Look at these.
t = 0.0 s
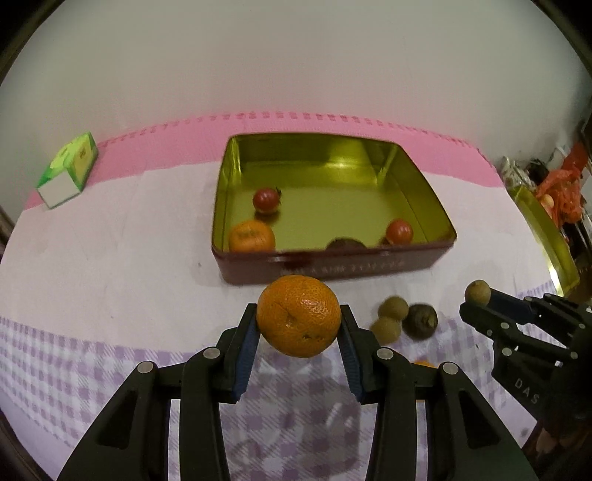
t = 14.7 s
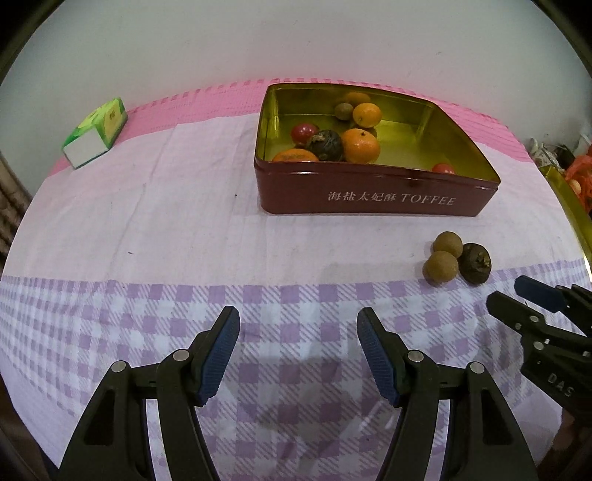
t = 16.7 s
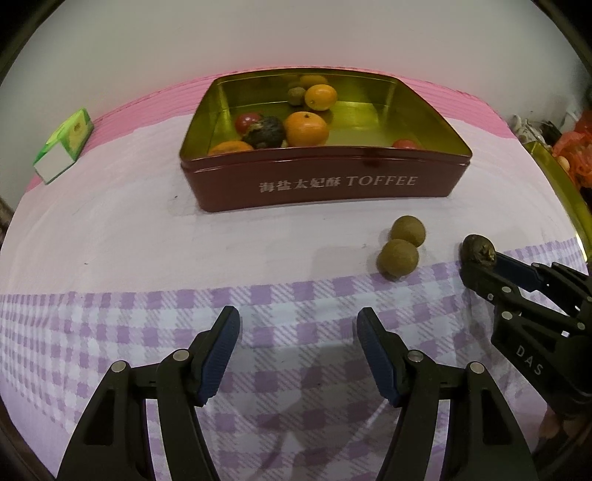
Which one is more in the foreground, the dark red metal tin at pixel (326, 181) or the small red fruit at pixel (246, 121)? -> Measured from the camera, the closer of the dark red metal tin at pixel (326, 181) and the small red fruit at pixel (246, 121) is the dark red metal tin.
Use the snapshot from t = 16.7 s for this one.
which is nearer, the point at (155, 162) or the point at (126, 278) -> Looking at the point at (155, 162) and the point at (126, 278), what sits nearer the lens is the point at (126, 278).
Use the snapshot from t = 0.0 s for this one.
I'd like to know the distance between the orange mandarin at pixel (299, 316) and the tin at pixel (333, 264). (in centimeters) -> Measured point to point, the orange mandarin at pixel (299, 316) and the tin at pixel (333, 264) are 9.7 cm apart.
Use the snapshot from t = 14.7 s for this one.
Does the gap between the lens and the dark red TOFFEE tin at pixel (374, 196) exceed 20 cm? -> No.
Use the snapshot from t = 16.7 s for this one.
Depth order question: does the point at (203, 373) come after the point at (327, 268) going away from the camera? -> No.
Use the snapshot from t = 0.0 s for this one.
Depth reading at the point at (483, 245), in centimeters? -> Relative to the camera, the point at (483, 245) sits at a depth of 25.9 cm.
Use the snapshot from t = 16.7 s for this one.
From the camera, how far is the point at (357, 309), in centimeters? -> Measured from the camera, the point at (357, 309) is 13.3 cm away.
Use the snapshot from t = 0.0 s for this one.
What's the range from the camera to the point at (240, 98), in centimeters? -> By my estimate, the point at (240, 98) is 34.8 cm from the camera.
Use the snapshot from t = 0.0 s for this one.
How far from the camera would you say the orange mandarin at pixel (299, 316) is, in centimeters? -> From the lens, the orange mandarin at pixel (299, 316) is about 9.5 cm away.
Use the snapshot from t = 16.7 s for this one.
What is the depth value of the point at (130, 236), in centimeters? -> The image puts the point at (130, 236) at a depth of 15.5 cm.
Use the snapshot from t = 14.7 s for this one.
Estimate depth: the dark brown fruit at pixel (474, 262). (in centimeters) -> Measured from the camera, the dark brown fruit at pixel (474, 262) is 14.1 cm away.
